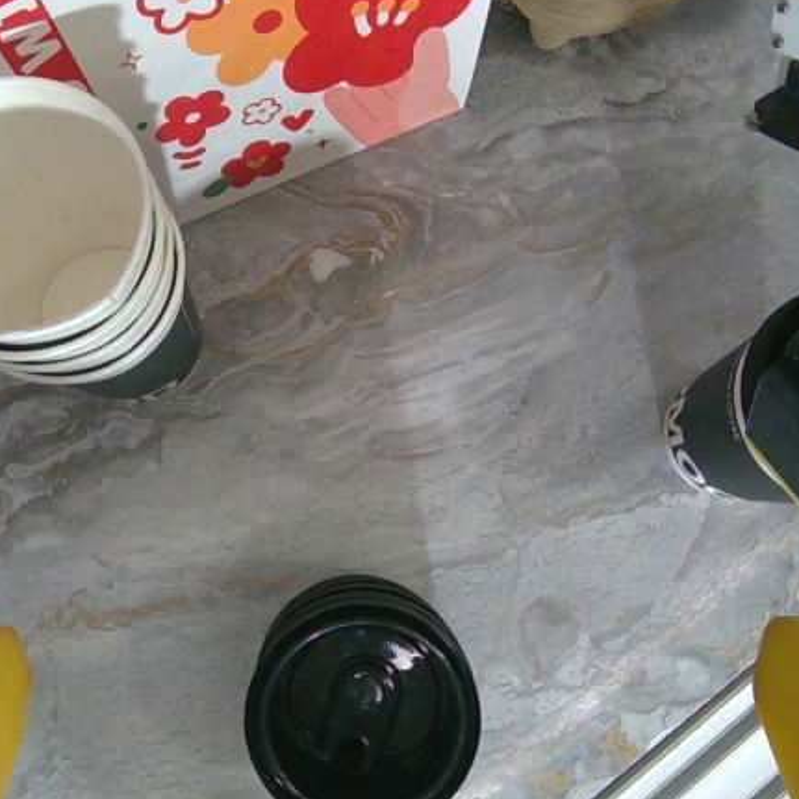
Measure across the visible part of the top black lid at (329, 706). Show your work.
Real size ≈ 8.7 cm
Edge pixels: (247, 706), (477, 706)
Size in the image = 477 - 247 = 230 px
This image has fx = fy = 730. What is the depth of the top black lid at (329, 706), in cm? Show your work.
Distance from the camera = focal length * real size / size in the image = 730 * 8.7 / 230 = 27.6 cm
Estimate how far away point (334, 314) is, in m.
0.385
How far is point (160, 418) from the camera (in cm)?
36.9
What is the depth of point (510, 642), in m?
0.354
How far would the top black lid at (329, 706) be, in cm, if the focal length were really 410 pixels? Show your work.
Distance from the camera = focal length * real size / size in the image = 410 * 8.7 / 230 = 15.5 cm
